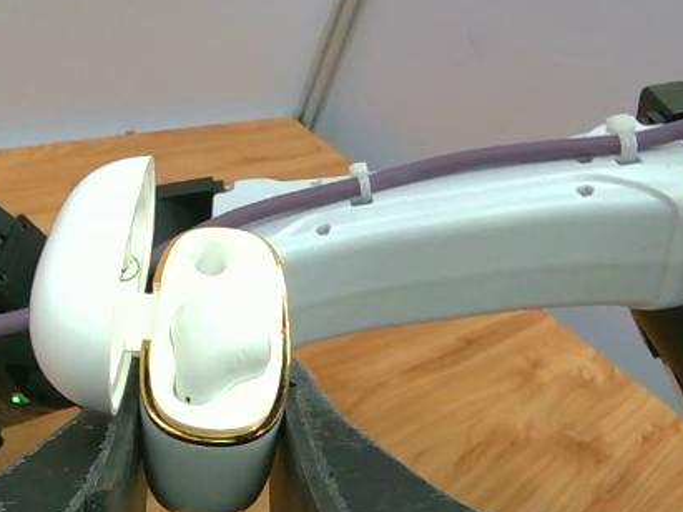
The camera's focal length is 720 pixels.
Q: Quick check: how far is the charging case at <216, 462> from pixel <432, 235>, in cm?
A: 18.2 centimetres
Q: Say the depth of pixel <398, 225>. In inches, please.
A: 10.6 inches
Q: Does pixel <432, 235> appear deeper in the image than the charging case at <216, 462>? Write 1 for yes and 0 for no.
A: 1
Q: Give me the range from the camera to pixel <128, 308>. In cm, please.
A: 10.6 centimetres
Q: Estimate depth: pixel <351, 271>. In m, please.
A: 0.274 metres
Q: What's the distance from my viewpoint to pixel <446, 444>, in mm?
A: 627 millimetres
